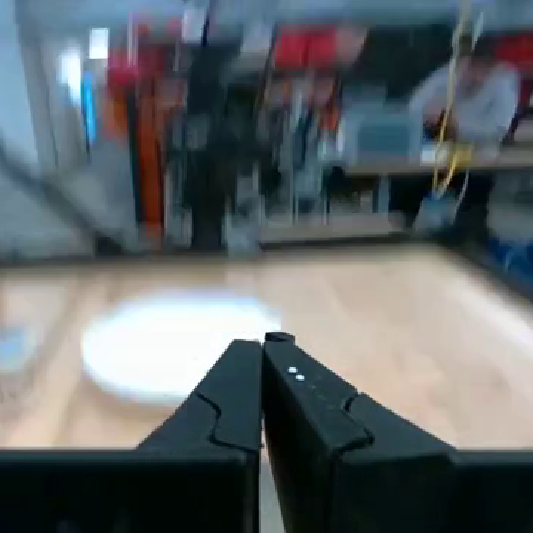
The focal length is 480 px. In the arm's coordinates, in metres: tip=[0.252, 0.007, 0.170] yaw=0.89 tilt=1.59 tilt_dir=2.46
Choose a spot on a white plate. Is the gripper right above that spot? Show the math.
White plate: pixel (156, 342)
Going straight down, the gripper lands: below the picture
Error right in the picture ≈ -0.079 m
Error up in the picture ≈ 0.349 m
Picture right, in the arm's axes = (cos(yaw), sin(yaw)) = (cos(0.89), sin(0.89)) = (0.629, 0.777)
Picture up, in the arm's axes = (-sin(yaw), cos(yaw)) = (-0.777, 0.629)
Move = error right * picture right + error up * picture up = -0.079 * (0.629, 0.777) + 0.349 * (-0.777, 0.629) = (-0.321, 0.158) m
New position = tip + move = (0.252, 0.007) + (-0.321, 0.158) = (-0.069, 0.165) m
Distance to move = sqrt((-0.321)^2 + 0.158^2) = 0.358 m
Lined up (within 0.02 m)? 0.358 >= 0.02, so no
